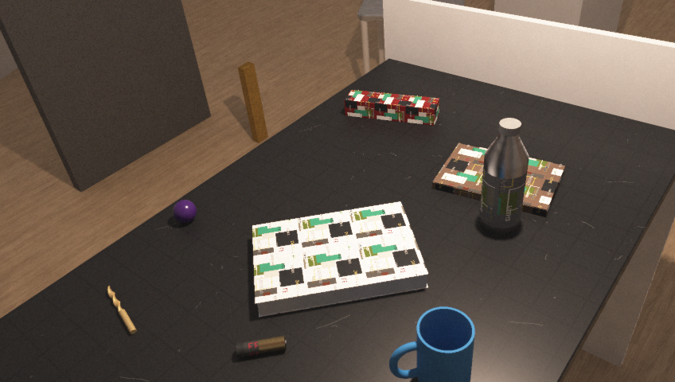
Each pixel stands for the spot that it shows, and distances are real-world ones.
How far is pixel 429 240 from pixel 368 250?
0.110 metres

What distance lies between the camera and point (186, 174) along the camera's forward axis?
2.378m

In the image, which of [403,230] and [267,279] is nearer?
[267,279]

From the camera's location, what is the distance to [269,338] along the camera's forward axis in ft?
2.479

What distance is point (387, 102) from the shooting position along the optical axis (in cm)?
118.3

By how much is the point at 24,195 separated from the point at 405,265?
2085 millimetres

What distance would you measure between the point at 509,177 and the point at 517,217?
9.0 cm

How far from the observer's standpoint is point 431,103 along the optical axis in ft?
3.812

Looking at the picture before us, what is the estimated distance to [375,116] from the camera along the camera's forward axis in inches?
47.45

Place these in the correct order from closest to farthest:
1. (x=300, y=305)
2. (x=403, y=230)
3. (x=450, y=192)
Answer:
(x=300, y=305), (x=403, y=230), (x=450, y=192)

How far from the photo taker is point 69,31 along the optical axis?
208.2 centimetres

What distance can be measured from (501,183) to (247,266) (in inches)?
16.06

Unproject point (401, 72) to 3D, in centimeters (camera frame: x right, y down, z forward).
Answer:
(15.5, -28.8, 137.2)

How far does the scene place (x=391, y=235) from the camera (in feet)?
2.870

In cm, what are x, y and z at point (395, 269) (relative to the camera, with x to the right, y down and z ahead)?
(8.3, 11.3, 81.8)

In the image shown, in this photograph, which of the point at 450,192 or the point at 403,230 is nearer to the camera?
the point at 403,230

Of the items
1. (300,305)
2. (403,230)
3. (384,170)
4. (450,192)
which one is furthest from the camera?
(384,170)

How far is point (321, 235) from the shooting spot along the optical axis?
0.890 meters

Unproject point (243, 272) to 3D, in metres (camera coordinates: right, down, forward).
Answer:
(-0.146, 0.127, 0.882)

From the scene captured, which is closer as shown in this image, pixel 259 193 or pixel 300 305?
pixel 300 305

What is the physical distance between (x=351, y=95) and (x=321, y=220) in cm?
40.0

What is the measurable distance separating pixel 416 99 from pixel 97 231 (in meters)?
1.470

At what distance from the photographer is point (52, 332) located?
2.692 feet
